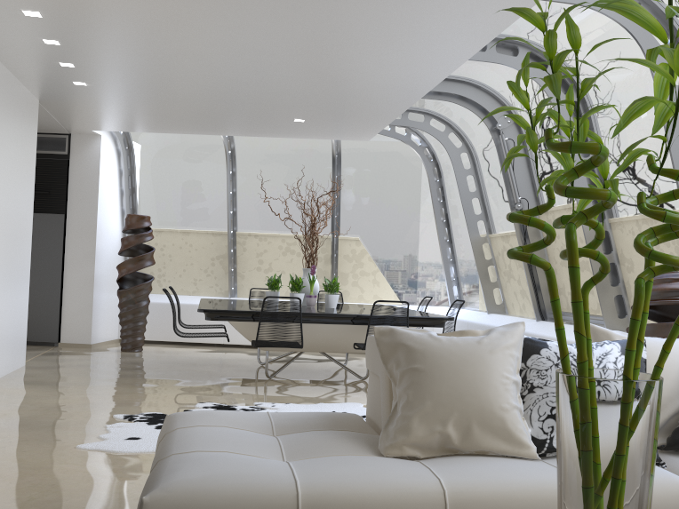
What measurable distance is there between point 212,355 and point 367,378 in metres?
2.69

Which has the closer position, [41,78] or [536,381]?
[536,381]

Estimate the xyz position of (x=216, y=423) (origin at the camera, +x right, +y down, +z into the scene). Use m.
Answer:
(-0.50, 0.69, 3.25)

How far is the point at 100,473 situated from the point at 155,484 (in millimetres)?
2089

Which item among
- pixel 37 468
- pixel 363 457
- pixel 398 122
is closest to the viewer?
pixel 363 457

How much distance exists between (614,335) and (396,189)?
851 cm

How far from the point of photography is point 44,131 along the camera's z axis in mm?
10933

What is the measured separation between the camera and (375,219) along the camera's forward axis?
11.8 metres

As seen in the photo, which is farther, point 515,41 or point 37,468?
point 515,41

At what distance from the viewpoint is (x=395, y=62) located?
652 centimetres

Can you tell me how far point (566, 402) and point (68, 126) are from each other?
996cm

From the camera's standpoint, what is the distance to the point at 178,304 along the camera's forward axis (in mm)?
9273

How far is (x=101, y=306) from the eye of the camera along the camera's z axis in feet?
36.7

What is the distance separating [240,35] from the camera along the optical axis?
19.8 feet

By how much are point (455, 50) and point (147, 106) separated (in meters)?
4.09

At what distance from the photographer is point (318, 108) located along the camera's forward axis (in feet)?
27.8

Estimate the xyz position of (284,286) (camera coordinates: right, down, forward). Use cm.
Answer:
(-83, 49, 1209)

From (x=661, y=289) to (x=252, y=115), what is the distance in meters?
5.61

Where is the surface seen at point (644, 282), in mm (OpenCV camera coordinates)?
(557, 50, 1409)

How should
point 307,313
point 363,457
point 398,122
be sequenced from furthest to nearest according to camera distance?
point 398,122, point 307,313, point 363,457

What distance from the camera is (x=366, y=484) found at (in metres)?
2.43

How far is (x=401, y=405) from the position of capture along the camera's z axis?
2.90 m

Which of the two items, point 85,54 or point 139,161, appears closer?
point 85,54
